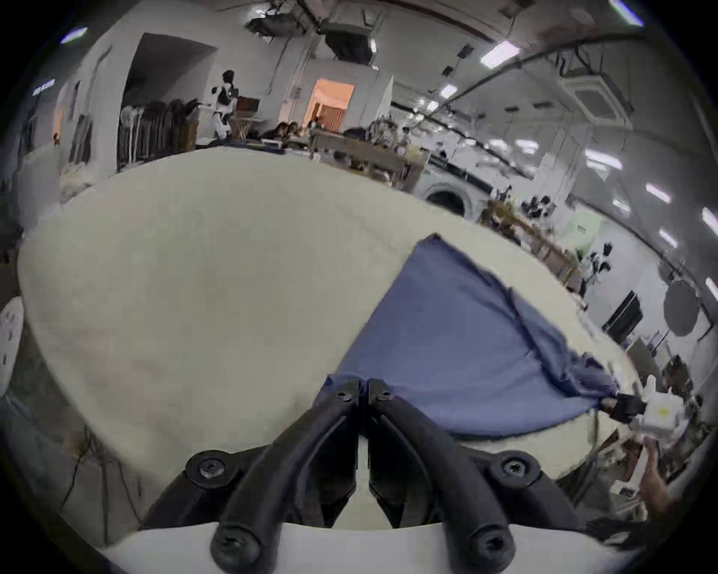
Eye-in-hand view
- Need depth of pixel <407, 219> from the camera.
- Close to 572 millimetres.
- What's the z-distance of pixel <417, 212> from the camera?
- The camera is 708 millimetres from pixel <417, 212>.
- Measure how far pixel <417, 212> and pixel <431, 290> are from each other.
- Around 488 millimetres.
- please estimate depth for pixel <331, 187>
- I'd estimate 547 millimetres.
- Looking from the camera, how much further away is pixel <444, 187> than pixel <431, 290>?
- By about 1091 millimetres.
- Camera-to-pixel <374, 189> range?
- Roughly 744 millimetres.
